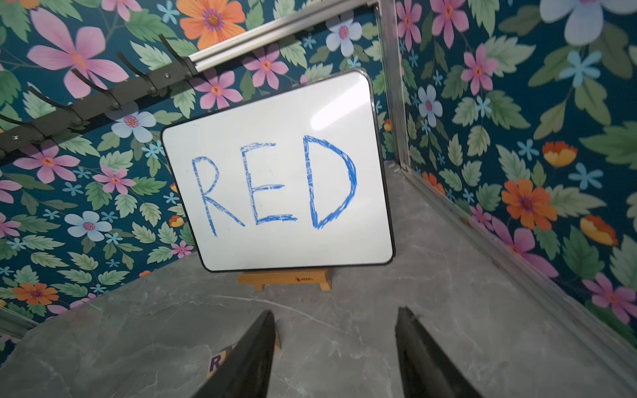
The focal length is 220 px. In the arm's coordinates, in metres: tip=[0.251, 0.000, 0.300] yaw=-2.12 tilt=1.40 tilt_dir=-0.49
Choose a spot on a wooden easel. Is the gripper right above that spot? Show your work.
Wooden easel: at (319, 275)
Spot straight below the gripper: below the image
Gap right in the image ≈ -0.095 m
Gap up in the image ≈ 0.189 m
Image right, in the arm's axes = (cos(yaw), sin(yaw)) = (cos(-2.12), sin(-2.12)) = (-0.522, -0.853)
Image up, in the arm's axes = (-sin(yaw), cos(yaw)) = (0.853, -0.522)
Move = gap right · image right + gap up · image up = -0.095 · (-0.522, -0.853) + 0.189 · (0.853, -0.522) = (0.211, -0.018) m
New position = tip + move = (0.251, 0.000) + (0.211, -0.018) = (0.462, -0.018) m
Distance to move = √(0.211² + (-0.018)²) = 0.212 m
Lined up (within 0.02 m)? 0.212 ≥ 0.02, so no
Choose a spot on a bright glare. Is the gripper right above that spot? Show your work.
Bright glare: at (355, 97)
Spot straight below the gripper: below the image
Gap right in the image ≈ 0.035 m
Gap up in the image ≈ 0.297 m
Image right, in the arm's axes = (cos(yaw), sin(yaw)) = (cos(-2.12), sin(-2.12)) = (-0.522, -0.853)
Image up, in the arm's axes = (-sin(yaw), cos(yaw)) = (0.853, -0.522)
Move = gap right · image right + gap up · image up = 0.035 · (-0.522, -0.853) + 0.297 · (0.853, -0.522) = (0.235, -0.185) m
New position = tip + move = (0.251, 0.000) + (0.235, -0.185) = (0.486, -0.185) m
Distance to move = √(0.235² + (-0.185)²) = 0.299 m
Lined up (within 0.02 m)? 0.299 ≥ 0.02, so no
